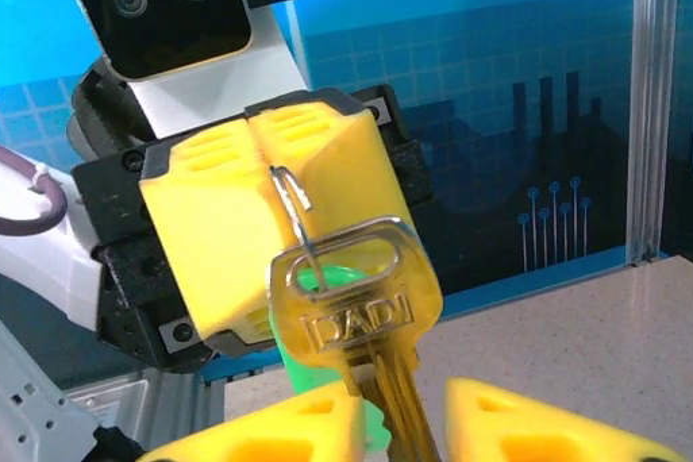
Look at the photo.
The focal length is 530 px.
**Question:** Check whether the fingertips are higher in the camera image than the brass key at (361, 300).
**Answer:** no

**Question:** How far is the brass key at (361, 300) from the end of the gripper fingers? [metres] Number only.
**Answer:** 0.025

